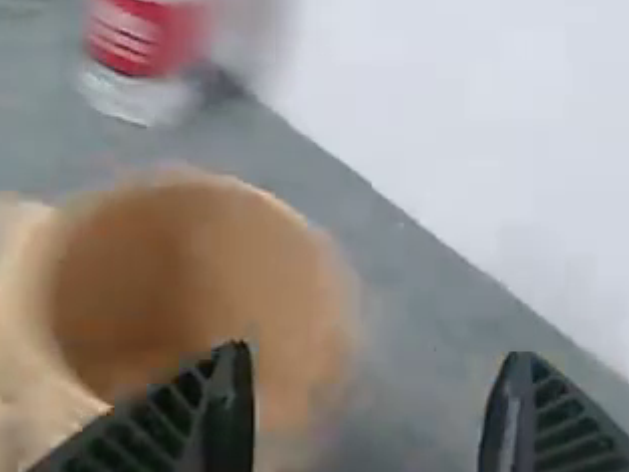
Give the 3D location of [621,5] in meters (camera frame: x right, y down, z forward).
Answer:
(0.124, -0.094, 0.368)

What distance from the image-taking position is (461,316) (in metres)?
0.443

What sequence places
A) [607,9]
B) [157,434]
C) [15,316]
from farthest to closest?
[607,9] > [15,316] > [157,434]

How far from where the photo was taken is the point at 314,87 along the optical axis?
0.489 meters

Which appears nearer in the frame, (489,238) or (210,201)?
(210,201)

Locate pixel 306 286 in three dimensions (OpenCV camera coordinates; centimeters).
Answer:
(-0.2, 1.3, 23.0)

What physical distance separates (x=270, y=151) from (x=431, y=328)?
130mm

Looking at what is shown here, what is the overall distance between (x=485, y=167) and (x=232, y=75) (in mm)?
162

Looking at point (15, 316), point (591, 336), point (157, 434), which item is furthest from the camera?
point (591, 336)

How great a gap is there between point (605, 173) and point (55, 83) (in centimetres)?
28.7

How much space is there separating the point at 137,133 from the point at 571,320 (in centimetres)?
24.2

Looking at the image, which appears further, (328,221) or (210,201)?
(328,221)

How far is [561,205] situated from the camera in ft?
1.427

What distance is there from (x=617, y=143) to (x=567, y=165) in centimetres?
2.7

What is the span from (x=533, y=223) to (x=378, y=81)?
105 mm

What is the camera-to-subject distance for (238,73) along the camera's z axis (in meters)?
0.519

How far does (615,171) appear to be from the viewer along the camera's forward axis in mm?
409

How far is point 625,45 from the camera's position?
376mm

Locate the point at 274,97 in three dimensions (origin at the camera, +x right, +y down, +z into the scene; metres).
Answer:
(-0.023, -0.078, 0.510)

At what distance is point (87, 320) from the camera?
24.0 cm

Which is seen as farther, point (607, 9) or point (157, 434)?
point (607, 9)

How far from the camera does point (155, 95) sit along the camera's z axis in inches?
18.42

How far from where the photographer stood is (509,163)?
440 millimetres
